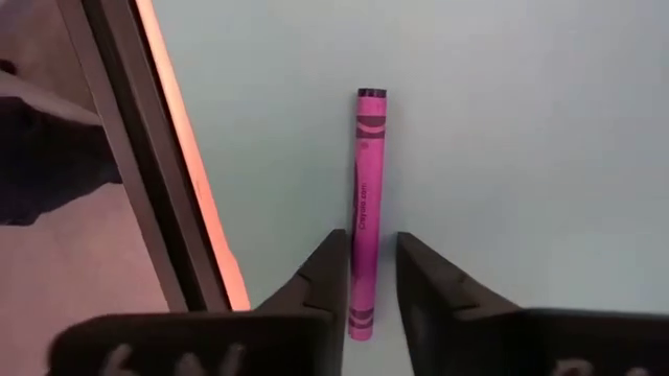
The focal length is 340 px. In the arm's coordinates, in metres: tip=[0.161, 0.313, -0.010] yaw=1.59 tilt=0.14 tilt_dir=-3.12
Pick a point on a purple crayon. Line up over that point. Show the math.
Purple crayon: pixel (365, 179)
Where the gripper would land: (372, 245)
Error right in the picture ≈ -0.003 m
Error up in the picture ≈ 0.024 m
Picture right, in the arm's axes = (cos(yaw), sin(yaw)) = (cos(1.59), sin(1.59)) = (-0.019, 1.000)
Picture up, in the arm's axes = (-sin(yaw), cos(yaw)) = (-1.000, -0.019)
Move = error right × picture right + error up × picture up = -0.003 × (-0.019, 1.000) + 0.024 × (-1.000, -0.019) = (-0.024, -0.003) m
Goal = tip + move = (0.161, 0.313) + (-0.024, -0.003) = (0.137, 0.310) m
Length of the move = √((-0.024)² + (-0.003)²) = 0.024 m
Lined up before the move (within 0.02 m)? 0.024 ≥ 0.02, so no
